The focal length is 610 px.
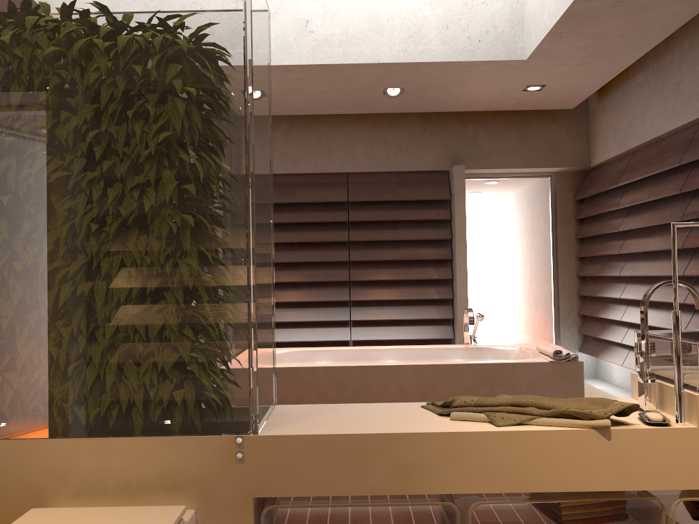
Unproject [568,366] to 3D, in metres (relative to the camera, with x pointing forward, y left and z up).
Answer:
(3.32, -1.20, -0.57)

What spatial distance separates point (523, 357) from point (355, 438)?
8.94ft

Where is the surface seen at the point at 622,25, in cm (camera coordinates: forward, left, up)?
(372, -168, 145)

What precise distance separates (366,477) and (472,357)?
108 inches

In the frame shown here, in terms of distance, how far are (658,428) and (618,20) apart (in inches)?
118

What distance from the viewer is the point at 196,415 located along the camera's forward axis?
1476mm

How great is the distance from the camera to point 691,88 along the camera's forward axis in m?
4.09

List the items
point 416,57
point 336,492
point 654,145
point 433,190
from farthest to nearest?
point 433,190, point 654,145, point 416,57, point 336,492

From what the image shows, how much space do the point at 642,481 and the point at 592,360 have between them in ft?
16.1

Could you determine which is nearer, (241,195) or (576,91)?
(241,195)

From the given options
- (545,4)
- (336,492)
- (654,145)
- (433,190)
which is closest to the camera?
(336,492)

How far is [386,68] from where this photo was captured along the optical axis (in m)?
4.41

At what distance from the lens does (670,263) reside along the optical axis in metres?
4.34

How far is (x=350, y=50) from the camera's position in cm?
429

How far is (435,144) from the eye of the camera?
19.2 ft

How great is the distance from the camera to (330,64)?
4298 mm

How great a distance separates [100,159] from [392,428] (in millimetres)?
986

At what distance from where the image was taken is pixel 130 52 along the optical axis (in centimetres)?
150

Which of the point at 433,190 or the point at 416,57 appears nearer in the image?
the point at 416,57

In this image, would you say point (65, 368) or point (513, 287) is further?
point (513, 287)

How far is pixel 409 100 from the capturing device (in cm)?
523

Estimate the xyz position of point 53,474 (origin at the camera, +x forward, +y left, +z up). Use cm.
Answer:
(148, 72, -52)

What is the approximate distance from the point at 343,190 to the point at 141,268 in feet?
14.5
